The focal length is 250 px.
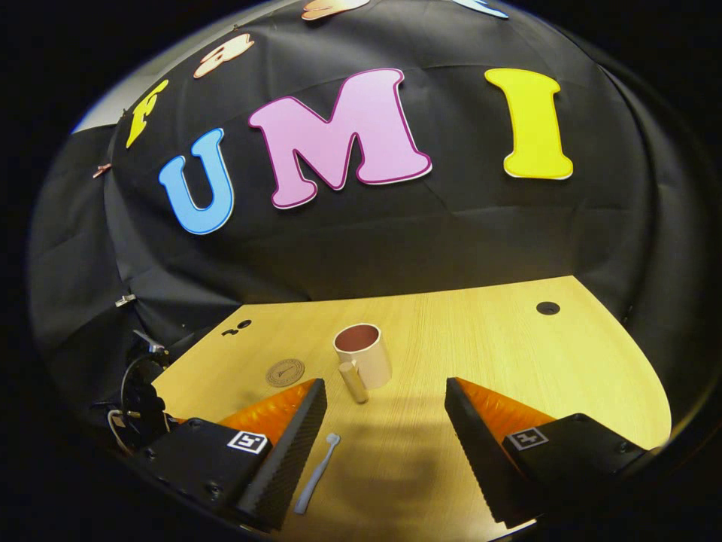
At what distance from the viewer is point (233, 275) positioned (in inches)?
29.04

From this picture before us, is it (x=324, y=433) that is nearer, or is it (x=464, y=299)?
(x=324, y=433)

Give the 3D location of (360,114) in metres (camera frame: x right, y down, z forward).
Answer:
(-0.009, -0.356, 0.389)

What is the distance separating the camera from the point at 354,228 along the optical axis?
54.3 cm

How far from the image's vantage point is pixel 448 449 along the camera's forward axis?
0.672ft

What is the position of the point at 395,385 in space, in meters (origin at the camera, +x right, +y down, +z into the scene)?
(0.052, 0.210, 0.347)

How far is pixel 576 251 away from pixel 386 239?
0.49 metres

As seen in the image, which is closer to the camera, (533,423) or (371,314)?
(533,423)

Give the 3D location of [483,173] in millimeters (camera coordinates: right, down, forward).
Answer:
(241, -225, 403)

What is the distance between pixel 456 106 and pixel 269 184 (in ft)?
1.48

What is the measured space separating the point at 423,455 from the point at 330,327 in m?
0.41

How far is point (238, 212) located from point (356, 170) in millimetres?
341

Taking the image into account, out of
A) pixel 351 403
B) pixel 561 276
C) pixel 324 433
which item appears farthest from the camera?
pixel 561 276

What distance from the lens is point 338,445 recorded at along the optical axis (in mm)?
255

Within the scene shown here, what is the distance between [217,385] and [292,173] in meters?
0.57

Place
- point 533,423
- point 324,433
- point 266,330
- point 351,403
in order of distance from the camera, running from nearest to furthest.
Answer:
point 533,423
point 324,433
point 351,403
point 266,330

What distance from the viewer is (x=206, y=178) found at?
0.51 metres

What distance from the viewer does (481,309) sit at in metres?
0.47

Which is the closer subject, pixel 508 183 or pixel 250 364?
pixel 508 183

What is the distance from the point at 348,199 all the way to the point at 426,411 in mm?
473

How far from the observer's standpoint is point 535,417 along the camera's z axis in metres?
0.07

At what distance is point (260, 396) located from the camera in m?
0.39

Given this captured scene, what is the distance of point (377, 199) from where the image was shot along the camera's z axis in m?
0.49
